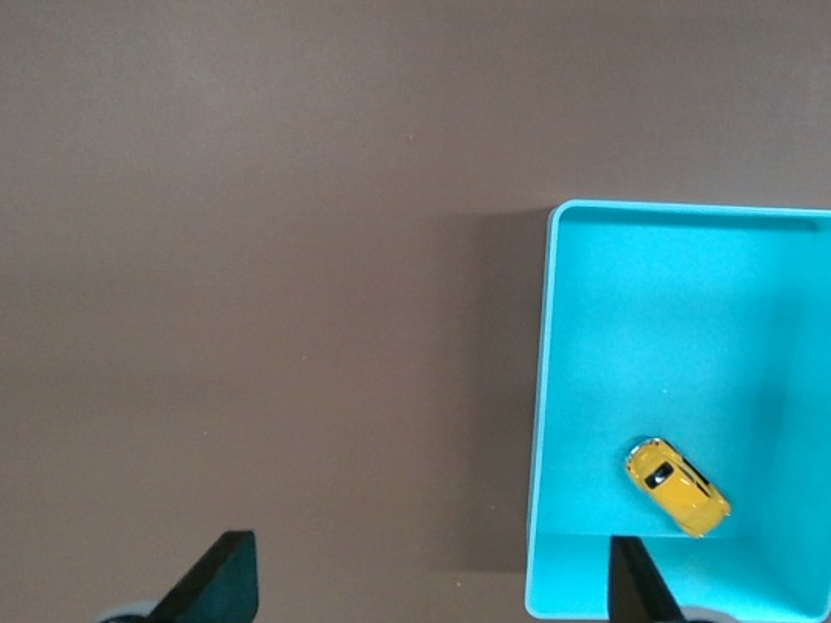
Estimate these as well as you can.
Operator: If the fingers spread to 9 centimetres, is the yellow beetle car seen at (657, 468) too wide for them?
Robot: no
Operator: Should the turquoise bin seen at (727, 331) go down or up in the frame in order to reach the yellow beetle car seen at (657, 468)?
Robot: down
Operator: what sideways direction should the yellow beetle car seen at (657, 468) move in to be centred in the image horizontally?
Robot: left
